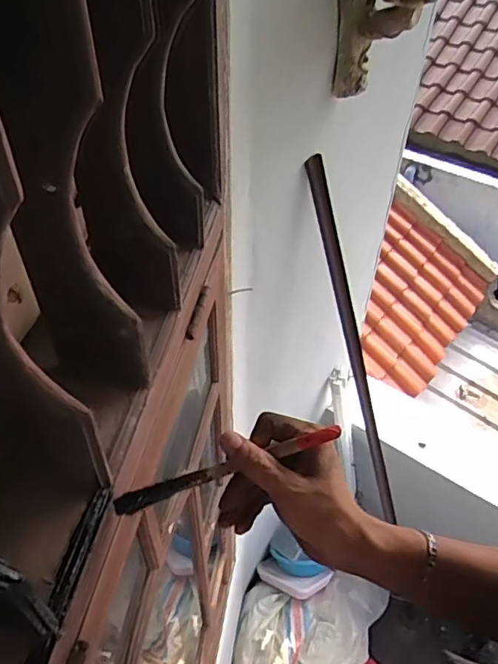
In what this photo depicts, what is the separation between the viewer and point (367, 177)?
1434 mm

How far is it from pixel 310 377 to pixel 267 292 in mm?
349

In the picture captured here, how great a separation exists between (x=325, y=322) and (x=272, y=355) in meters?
0.209

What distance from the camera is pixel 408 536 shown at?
0.398m

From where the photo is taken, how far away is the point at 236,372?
1.781m

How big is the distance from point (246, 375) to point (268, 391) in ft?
0.320

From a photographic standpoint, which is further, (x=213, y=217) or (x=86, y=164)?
(x=213, y=217)

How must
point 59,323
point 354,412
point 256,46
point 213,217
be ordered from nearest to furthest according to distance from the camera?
point 59,323 < point 213,217 < point 256,46 < point 354,412

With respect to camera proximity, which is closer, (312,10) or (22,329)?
(22,329)

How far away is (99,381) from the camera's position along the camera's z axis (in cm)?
47.5

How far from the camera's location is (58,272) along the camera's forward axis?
39.4 centimetres

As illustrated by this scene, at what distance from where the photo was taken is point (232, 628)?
187.9 centimetres

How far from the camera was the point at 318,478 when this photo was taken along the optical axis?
15.29 inches

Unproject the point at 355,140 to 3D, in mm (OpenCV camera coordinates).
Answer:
(257, -462, 1308)

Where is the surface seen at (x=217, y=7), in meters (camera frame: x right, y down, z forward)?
(-0.034, -0.344, 0.572)

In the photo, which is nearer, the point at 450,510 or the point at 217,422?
the point at 217,422

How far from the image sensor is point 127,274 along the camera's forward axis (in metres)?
0.517

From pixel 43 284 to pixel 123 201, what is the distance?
0.111m

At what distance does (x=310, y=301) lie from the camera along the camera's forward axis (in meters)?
1.689

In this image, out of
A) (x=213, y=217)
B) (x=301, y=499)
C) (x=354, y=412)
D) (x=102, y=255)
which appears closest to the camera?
(x=301, y=499)

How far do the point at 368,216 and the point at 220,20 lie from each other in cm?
105.4

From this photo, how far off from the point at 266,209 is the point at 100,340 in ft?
3.378

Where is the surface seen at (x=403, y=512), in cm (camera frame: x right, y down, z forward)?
(44.0, 51.3, 154.5)
